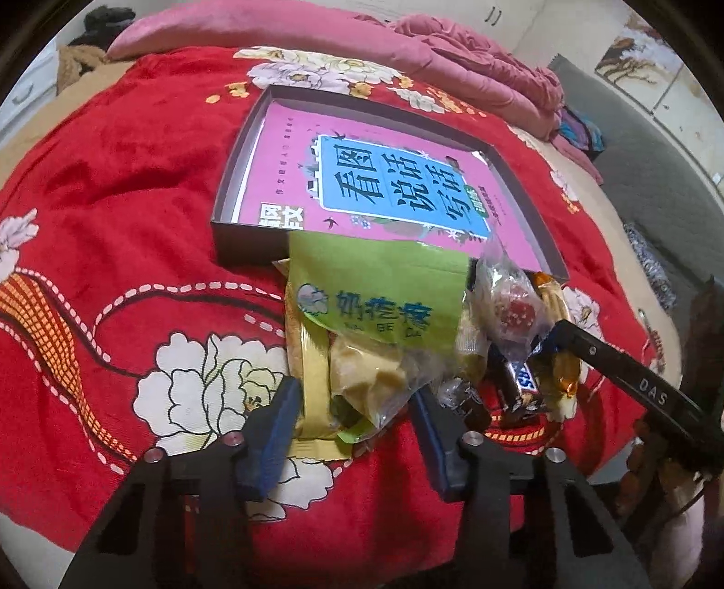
1. Would you say point 204,481 sits under 0.87 inches away from the camera?
(1) No (2) Yes
1
2. Find the distance between point 353,355 and the camera.
(1) 2.2 inches (2) 1.1 inches (3) 8.9 inches (4) 4.4 inches
4
3. Can you tell how far point 584,198 is from the camera?
(1) 23.0 inches (2) 36.2 inches (3) 14.7 inches (4) 56.8 inches
1
